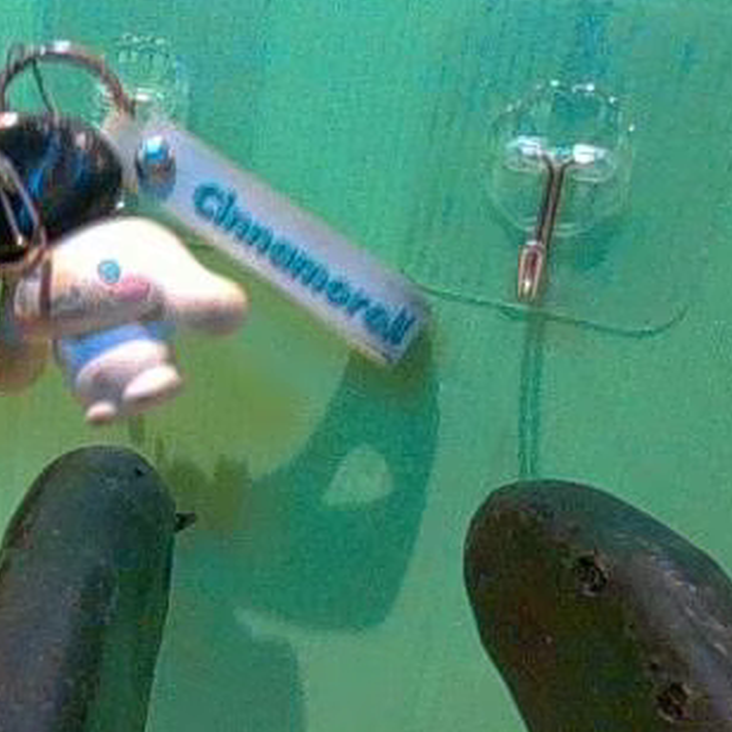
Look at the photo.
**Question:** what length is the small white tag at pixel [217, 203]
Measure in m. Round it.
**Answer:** approximately 0.07 m

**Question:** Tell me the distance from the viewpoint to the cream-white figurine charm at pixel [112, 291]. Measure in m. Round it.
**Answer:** approximately 0.17 m

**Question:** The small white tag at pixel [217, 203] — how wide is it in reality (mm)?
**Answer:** approximately 14 mm

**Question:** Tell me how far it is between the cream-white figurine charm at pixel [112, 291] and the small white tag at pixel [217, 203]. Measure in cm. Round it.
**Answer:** approximately 3 cm

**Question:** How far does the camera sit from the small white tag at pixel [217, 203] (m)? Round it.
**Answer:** approximately 0.18 m

